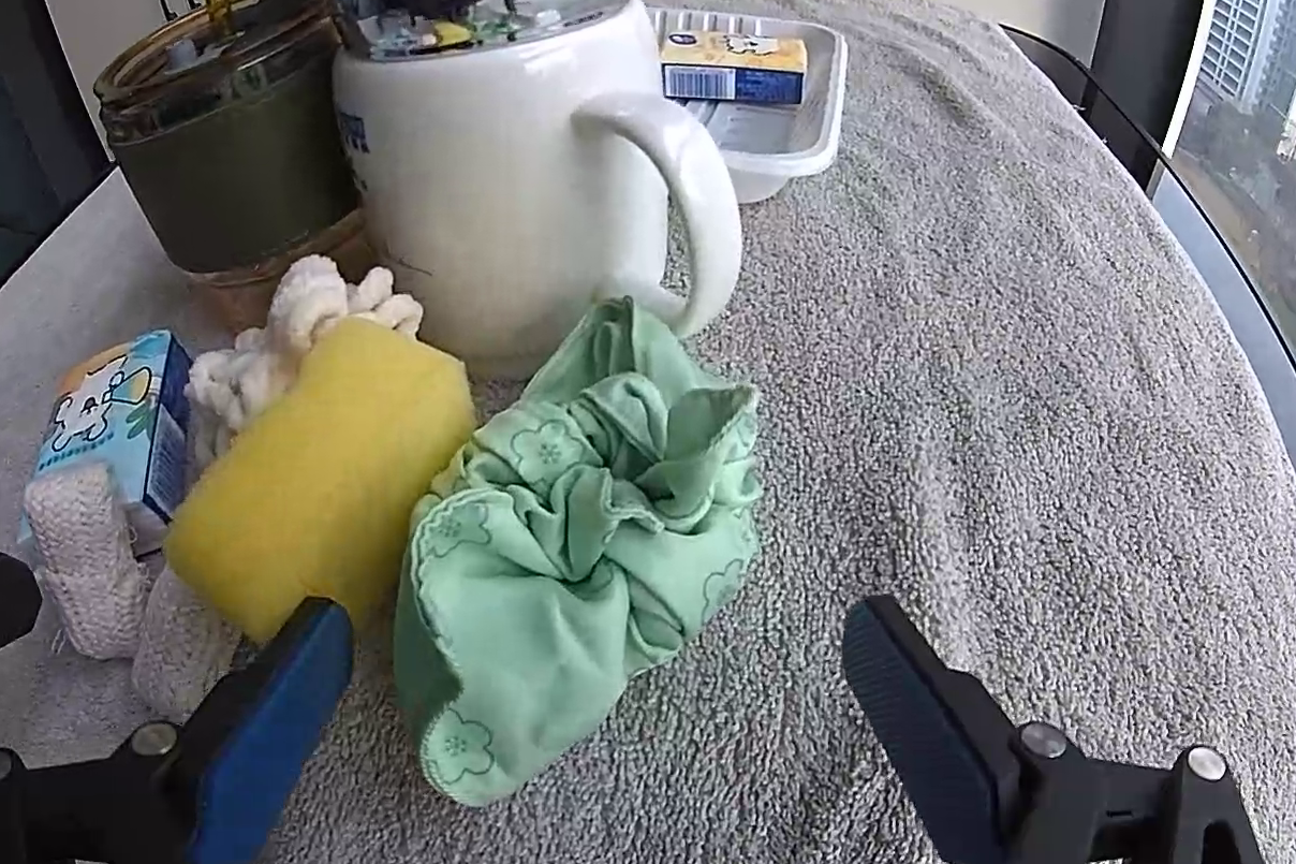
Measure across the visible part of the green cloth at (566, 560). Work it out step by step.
Physical span ~ 5.5 cm
Edge pixels: (457, 456), (669, 659)
Apparent span = sqrt((669 - 457)**2 + (659 - 456)**2) = 294 px
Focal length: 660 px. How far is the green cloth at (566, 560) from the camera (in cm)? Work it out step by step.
Distance = focal length * physical span / apparent span = 660 * 5.5 / 294 = 12.3 cm
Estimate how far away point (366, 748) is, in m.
0.126
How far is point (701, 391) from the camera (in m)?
0.117
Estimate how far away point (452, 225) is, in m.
0.148
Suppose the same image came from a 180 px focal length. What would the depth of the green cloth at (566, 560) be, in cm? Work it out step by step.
Distance = focal length * physical span / apparent span = 180 * 5.5 / 294 = 3.4 cm
